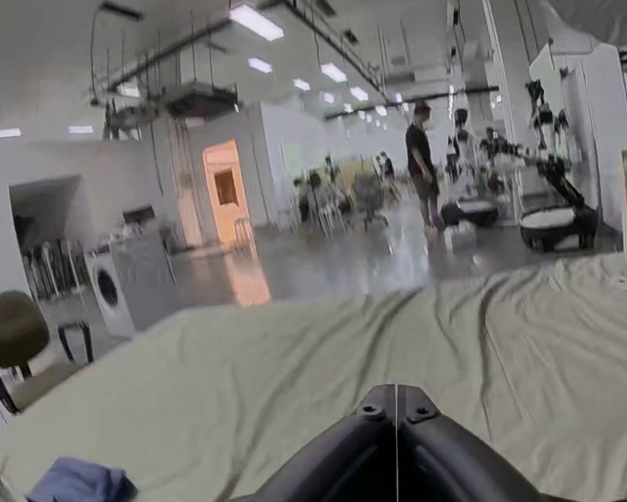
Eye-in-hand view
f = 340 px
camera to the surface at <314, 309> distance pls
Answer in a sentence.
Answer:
The surface at <314, 309> sits about 1.20 m away.
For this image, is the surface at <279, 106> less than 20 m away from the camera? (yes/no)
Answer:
yes
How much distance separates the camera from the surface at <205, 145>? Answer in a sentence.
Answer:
The depth is 7.92 m.
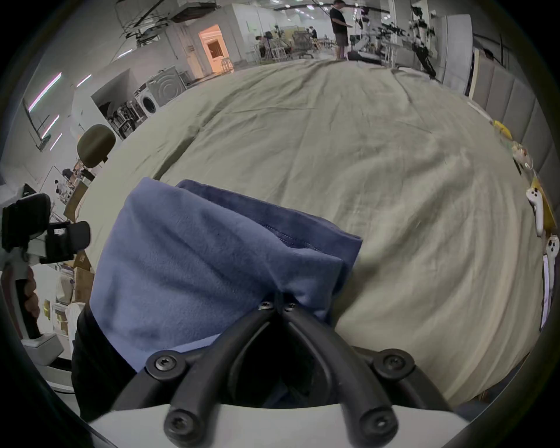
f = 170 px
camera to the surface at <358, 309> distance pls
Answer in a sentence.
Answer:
The surface at <358, 309> sits about 0.10 m away.
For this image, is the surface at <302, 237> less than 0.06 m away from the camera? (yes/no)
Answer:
no
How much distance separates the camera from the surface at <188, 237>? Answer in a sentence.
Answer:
The depth is 0.11 m.
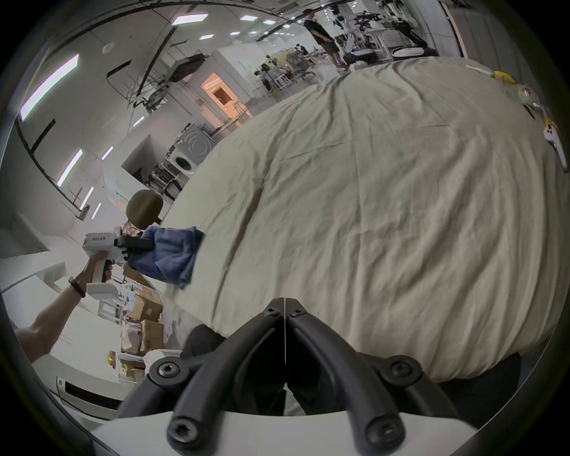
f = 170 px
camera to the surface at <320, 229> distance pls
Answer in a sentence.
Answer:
The surface at <320, 229> sits about 0.22 m away.
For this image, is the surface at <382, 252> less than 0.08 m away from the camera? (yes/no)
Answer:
no
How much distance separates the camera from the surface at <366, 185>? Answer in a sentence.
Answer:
The depth is 0.22 m.
